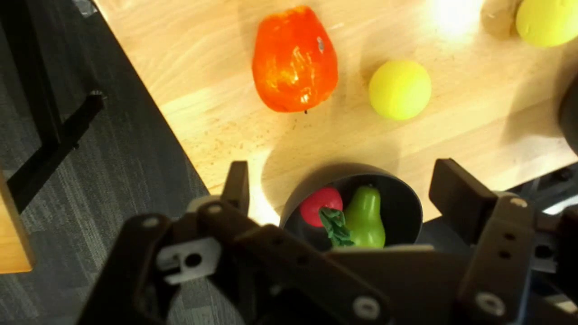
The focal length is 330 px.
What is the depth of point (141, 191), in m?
1.168
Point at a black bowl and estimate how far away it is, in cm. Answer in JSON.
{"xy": [402, 211], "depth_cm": 39.9}
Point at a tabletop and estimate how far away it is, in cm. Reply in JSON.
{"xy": [202, 81], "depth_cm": 31.7}
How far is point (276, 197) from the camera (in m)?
0.388
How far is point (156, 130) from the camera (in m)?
1.079
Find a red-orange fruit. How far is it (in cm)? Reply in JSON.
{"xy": [295, 63], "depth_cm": 27.1}
